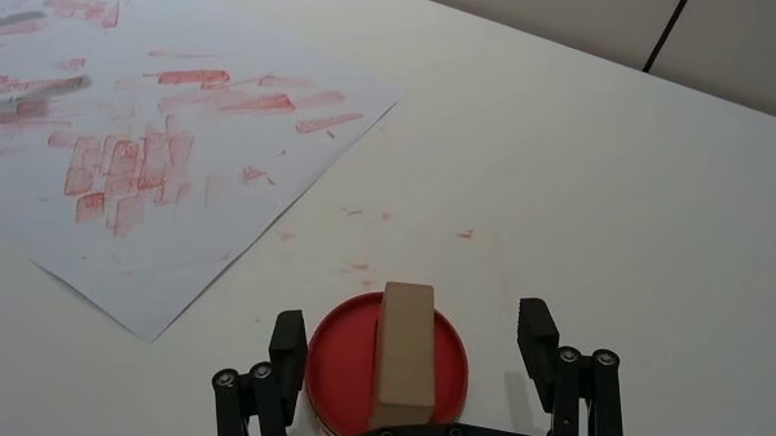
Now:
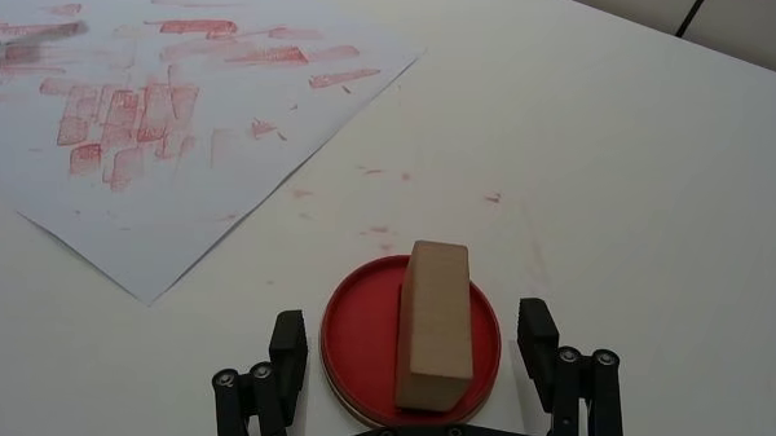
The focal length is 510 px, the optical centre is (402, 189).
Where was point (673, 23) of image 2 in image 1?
[640, 59]
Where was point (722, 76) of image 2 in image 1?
[684, 110]
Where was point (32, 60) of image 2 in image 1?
[41, 114]
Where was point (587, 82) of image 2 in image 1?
[557, 119]
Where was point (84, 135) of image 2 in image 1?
[89, 184]
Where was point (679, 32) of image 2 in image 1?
[646, 68]
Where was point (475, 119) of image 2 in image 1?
[450, 159]
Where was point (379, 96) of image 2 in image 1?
[361, 139]
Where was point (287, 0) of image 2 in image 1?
[276, 48]
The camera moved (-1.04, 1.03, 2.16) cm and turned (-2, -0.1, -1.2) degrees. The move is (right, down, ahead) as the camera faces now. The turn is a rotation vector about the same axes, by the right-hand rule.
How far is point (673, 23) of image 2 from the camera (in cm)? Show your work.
Match in image 1: (640, 59)
Lens distortion: small
With the camera's turn undone = (640, 59) rotated by (2, 0.1, 1.2) degrees = (646, 45)
Disparity in x = 646 − 673 = -27 px
Pixels from centre = 646 − 402 = 244 px
Depth = (focal length × move right − pixels from centre × move ahead) ÷ disparity = (510 × (-1.04) − 244 × 2.16) ÷ (-27) = (-530.4 − 527.04) ÷ (-27) = -1057.44 ÷ (-27) = 39.2 cm
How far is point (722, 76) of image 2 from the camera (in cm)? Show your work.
Match in image 1: (684, 110)
Lens distortion: small
With the camera's turn undone = (684, 110) rotated by (2, 0.1, 1.2) degrees = (689, 98)
Disparity in x = 689 − 722 = -33 px
Pixels from centre = 689 − 402 = 287 px
Depth = (focal length × move right − pixels from centre × move ahead) ÷ disparity = (510 × (-1.04) − 287 × 2.16) ÷ (-33) = (-530.4 − 619.92) ÷ (-33) = -1150.32 ÷ (-33) = 34.9 cm
